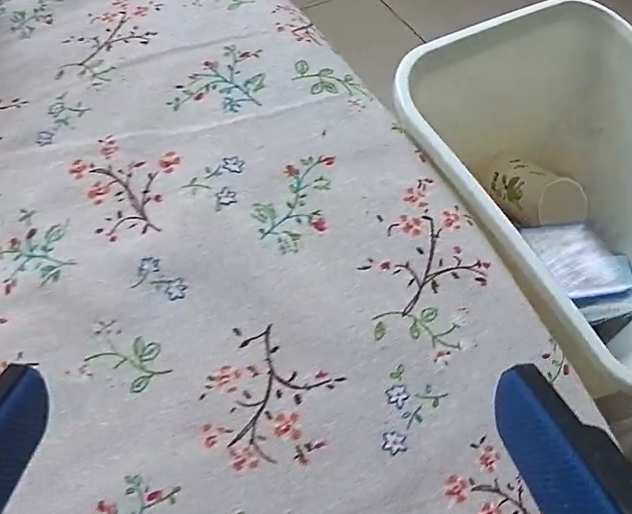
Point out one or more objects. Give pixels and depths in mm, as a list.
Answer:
- round table (117, 229): 221 mm
- paper cup (537, 189): 409 mm

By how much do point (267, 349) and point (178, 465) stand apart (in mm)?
56

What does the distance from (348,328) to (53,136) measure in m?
0.171

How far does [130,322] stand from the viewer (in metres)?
0.203

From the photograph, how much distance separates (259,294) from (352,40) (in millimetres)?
540

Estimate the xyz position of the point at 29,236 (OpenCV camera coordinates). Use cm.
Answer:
(-12.7, -0.8, 21.4)

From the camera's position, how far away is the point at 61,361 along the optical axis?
19.2 cm

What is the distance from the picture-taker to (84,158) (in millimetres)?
235

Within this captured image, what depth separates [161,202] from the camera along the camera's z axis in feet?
0.745

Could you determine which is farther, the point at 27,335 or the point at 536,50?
the point at 536,50

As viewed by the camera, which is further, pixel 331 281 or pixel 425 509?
pixel 331 281

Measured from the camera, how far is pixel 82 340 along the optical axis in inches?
7.77

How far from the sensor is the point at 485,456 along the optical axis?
0.622 ft

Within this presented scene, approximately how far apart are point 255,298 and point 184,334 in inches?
1.23

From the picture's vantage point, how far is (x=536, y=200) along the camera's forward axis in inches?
15.99

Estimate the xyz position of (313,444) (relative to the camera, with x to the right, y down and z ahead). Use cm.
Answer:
(0.0, 6.9, 18.8)

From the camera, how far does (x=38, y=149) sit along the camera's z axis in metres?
0.236

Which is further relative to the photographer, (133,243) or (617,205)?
(617,205)
